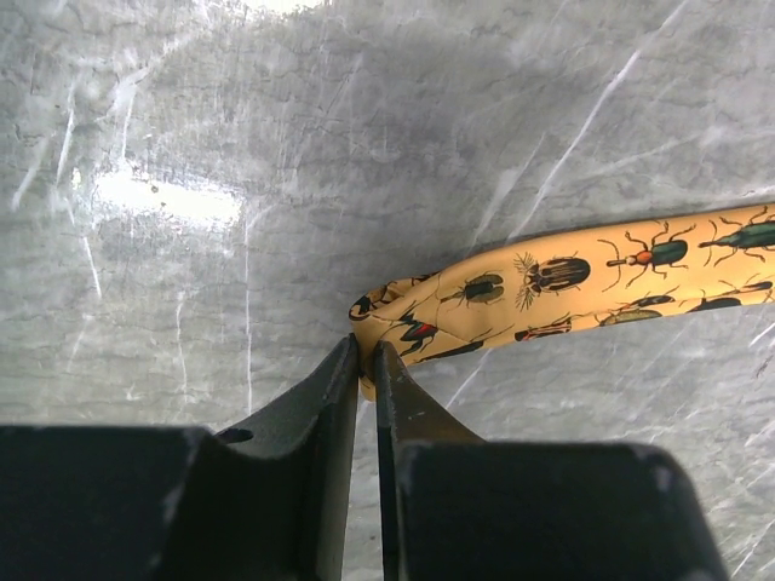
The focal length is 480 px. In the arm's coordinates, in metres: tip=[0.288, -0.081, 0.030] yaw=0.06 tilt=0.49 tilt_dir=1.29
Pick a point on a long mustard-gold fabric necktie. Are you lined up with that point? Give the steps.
Long mustard-gold fabric necktie: at (638, 271)
Where the gripper would land: (364, 337)
Gap right in the image ≈ 0.098 m
Gap up in the image ≈ 0.017 m
Image right, in the arm's axes = (cos(yaw), sin(yaw)) = (cos(0.06), sin(0.06)) = (0.998, 0.060)
Image up, in the arm's axes = (-sin(yaw), cos(yaw)) = (-0.060, 0.998)
Move = gap right * image right + gap up * image up = 0.098 * (0.998, 0.060) + 0.017 * (-0.060, 0.998) = (0.097, 0.023) m
Target = tip + move = (0.288, -0.081) + (0.097, 0.023) = (0.385, -0.058) m
Length of the move = sqrt(0.097^2 + 0.023^2) = 0.100 m
Lined up (within 0.02 m)? 0.100 >= 0.02, so no
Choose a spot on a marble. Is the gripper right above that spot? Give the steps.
Marble: at (222, 168)
Where the gripper would land: (364, 337)
Gap right in the image ≈ -0.040 m
Gap up in the image ≈ 0.053 m
Image right, in the arm's axes = (cos(yaw), sin(yaw)) = (cos(0.06), sin(0.06)) = (0.998, 0.060)
Image up, in the arm's axes = (-sin(yaw), cos(yaw)) = (-0.060, 0.998)
Move = gap right * image right + gap up * image up = -0.040 * (0.998, 0.060) + 0.053 * (-0.060, 0.998) = (-0.043, 0.050) m
Target = tip + move = (0.288, -0.081) + (-0.043, 0.050) = (0.245, -0.031) m
Length of the move = sqrt((-0.043)^2 + 0.050^2) = 0.066 m
Lined up (within 0.02 m)? 0.066 >= 0.02, so no
